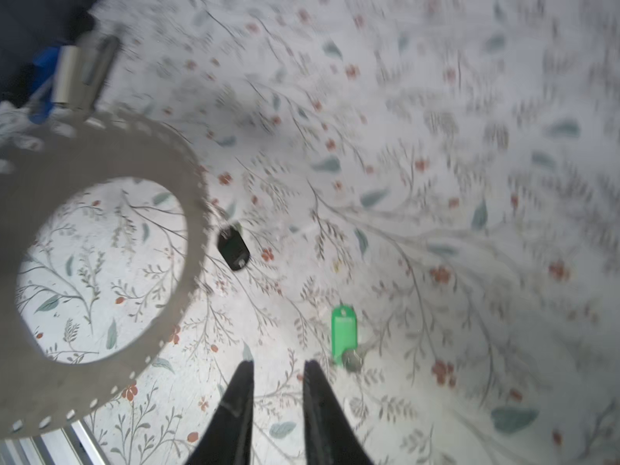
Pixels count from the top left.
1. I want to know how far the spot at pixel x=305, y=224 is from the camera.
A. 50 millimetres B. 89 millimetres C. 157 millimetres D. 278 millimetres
D
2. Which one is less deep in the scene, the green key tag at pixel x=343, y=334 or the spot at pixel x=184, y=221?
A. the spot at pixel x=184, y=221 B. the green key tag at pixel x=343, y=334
B
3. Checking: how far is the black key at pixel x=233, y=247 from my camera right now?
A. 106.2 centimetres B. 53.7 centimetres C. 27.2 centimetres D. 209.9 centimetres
C
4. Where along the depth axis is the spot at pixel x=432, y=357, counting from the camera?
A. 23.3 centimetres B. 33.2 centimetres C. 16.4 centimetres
A
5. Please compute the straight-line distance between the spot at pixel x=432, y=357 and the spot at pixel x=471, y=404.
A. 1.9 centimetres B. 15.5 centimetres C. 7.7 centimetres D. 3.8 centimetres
D
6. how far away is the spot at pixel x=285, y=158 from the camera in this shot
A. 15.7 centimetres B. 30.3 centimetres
B
